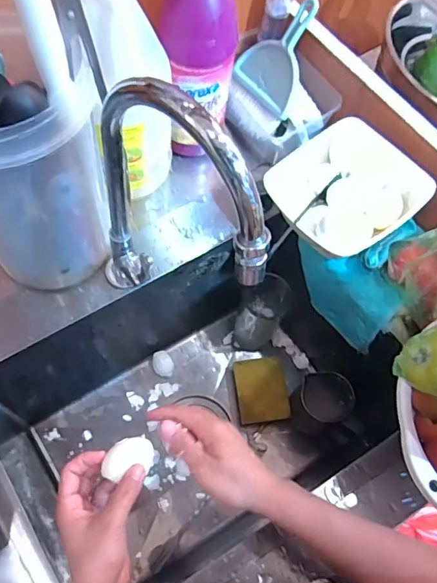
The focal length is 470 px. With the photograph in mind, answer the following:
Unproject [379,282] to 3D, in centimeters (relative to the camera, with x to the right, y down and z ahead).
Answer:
(19.1, -0.5, 58.8)

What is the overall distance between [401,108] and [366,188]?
92 mm

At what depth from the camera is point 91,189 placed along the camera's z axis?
18.95 inches

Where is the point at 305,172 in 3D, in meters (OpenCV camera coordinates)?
(0.106, -0.141, 0.624)

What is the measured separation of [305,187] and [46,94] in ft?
1.103

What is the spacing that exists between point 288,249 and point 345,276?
3.53 inches

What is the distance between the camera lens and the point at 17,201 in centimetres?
42.5

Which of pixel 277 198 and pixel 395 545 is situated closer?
pixel 395 545

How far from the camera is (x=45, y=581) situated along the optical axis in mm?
418

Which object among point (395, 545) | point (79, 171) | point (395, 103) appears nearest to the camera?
point (395, 545)

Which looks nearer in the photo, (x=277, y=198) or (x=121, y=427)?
(x=277, y=198)

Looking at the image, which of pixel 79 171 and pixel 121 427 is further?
pixel 121 427

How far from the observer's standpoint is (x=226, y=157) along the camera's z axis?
31.2 centimetres

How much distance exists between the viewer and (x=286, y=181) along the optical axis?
62.3cm

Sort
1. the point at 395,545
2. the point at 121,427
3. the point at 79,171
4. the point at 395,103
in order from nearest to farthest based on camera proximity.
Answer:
the point at 395,545 < the point at 79,171 < the point at 395,103 < the point at 121,427

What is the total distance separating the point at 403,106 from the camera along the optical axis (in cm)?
59.8

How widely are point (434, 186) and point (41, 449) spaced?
1.999 feet

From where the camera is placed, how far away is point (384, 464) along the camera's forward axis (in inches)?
19.06

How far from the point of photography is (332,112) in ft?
2.171

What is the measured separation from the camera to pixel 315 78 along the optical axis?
666 millimetres

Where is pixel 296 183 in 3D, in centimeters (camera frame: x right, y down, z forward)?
(9.5, -12.8, 62.1)

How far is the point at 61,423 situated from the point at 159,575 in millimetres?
262

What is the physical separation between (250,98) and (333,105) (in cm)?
10.8
